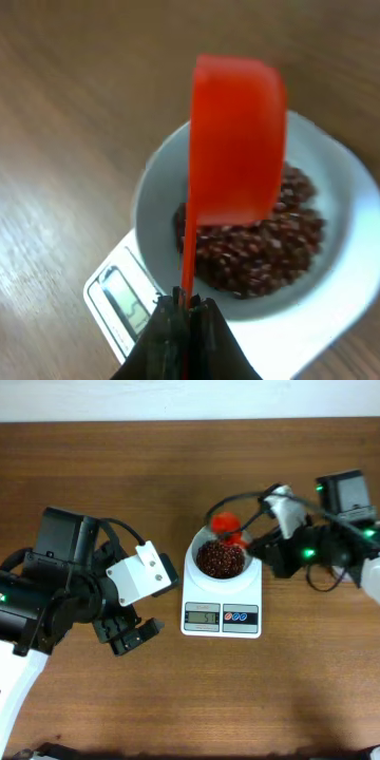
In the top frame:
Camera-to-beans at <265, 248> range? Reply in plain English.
Its depth is about 20.7 centimetres.

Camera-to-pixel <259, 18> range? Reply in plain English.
Its depth is about 32.1 centimetres.

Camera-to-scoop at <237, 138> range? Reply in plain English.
Its depth is about 9.4 centimetres.

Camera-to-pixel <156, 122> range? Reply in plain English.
Its depth is about 33.2 centimetres.

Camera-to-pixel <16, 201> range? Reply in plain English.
Its depth is about 38.0 centimetres.

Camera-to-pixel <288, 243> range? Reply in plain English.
Its depth is about 20.4 centimetres.

